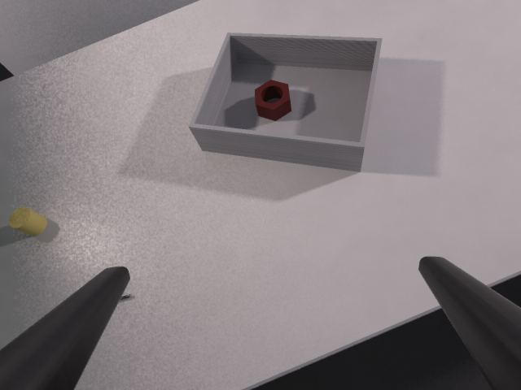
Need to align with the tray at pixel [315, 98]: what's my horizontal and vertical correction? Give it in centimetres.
Right 5.6cm, up 1.3cm

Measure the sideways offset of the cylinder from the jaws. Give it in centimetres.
Left 25.1cm

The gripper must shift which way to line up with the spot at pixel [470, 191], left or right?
Right

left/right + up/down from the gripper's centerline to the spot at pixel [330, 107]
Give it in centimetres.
Right 7.1cm, up 0.5cm

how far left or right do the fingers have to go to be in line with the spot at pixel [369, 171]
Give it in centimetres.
Right 10.4cm

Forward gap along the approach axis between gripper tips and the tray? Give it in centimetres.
Roughly 32.4cm

